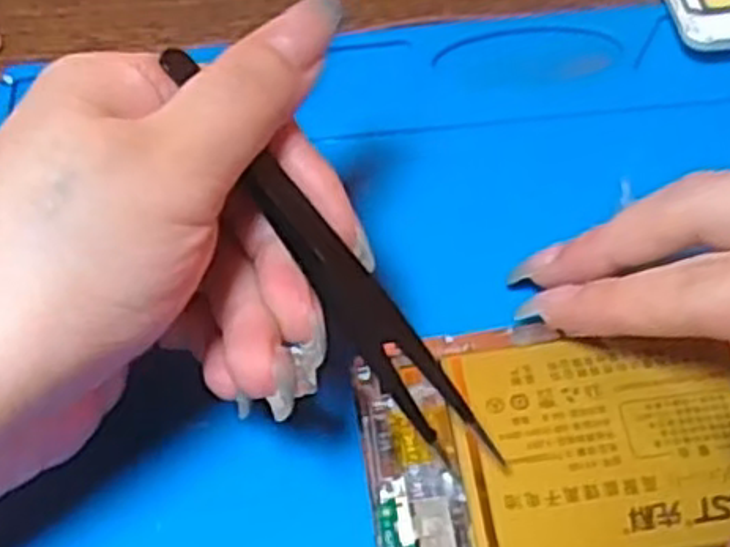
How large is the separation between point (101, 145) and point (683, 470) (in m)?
0.143

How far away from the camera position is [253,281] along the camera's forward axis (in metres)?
0.220

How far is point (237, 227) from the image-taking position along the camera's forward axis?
22.9 centimetres

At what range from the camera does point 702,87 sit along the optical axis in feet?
0.979

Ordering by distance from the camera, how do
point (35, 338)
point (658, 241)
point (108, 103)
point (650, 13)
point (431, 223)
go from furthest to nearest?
1. point (650, 13)
2. point (431, 223)
3. point (658, 241)
4. point (108, 103)
5. point (35, 338)

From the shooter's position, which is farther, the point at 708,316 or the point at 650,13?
the point at 650,13

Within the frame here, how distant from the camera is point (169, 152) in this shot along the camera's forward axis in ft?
0.637

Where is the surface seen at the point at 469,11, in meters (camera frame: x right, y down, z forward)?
(0.033, -0.084, 0.324)

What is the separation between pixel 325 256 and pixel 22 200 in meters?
0.067

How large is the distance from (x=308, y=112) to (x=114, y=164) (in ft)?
0.388

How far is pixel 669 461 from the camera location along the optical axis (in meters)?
0.223

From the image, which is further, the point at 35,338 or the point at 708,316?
the point at 708,316

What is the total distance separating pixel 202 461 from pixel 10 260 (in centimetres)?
8.0

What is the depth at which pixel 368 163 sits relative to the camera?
11.40 inches

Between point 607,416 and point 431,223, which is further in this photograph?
point 431,223

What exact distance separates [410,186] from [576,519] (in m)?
0.109

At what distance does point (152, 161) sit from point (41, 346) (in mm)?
40

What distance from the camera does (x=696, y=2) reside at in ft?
1.016

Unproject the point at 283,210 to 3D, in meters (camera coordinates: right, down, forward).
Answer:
(-0.018, -0.014, 0.222)

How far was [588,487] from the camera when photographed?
22.1 cm

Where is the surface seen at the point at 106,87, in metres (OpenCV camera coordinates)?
(-0.053, -0.038, 0.205)

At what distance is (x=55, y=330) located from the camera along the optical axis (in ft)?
0.589

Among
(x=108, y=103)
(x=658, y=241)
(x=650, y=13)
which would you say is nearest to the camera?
(x=108, y=103)
